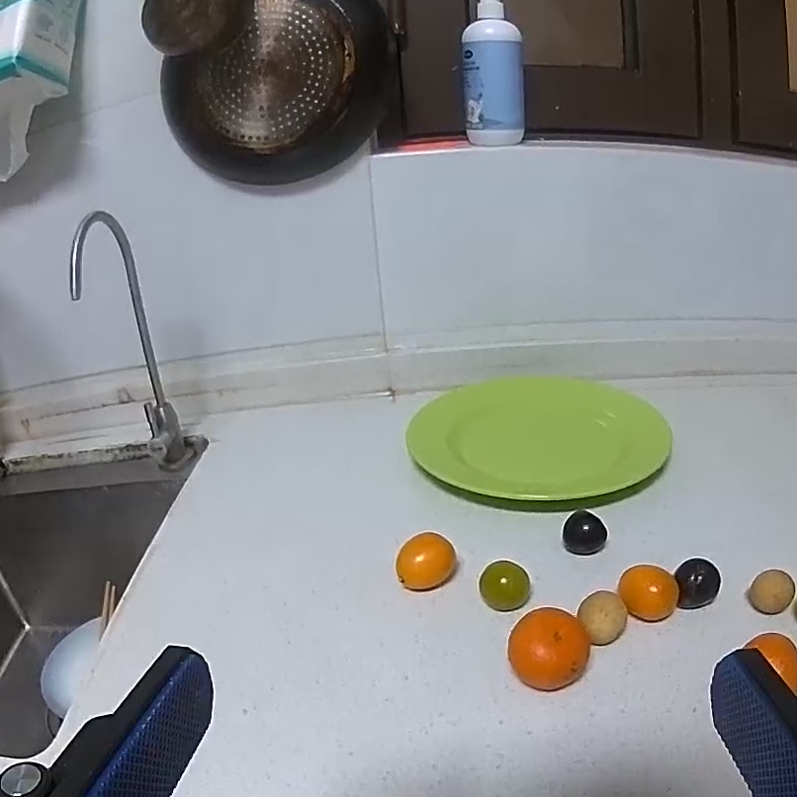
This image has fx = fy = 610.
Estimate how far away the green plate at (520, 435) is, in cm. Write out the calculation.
Real span ≈ 21.7 cm
Opposite edges: (406, 439), (670, 439)
Span in the image = 670 − 406 = 264 px
Depth = focal length × real span ÷ span in the image = 610 × 21.7 ÷ 264 = 50.1 cm
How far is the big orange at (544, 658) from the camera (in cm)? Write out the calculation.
Real span ≈ 4.0 cm
Opposite edges: (535, 687), (561, 609)
Span in the image = √((561 − 535)² + (687 − 609)²) = 82 px
Depth = focal length × real span ÷ span in the image = 610 × 4.0 ÷ 82 = 29.8 cm
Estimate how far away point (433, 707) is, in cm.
28.7
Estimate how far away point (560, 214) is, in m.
0.559
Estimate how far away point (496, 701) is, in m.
0.289
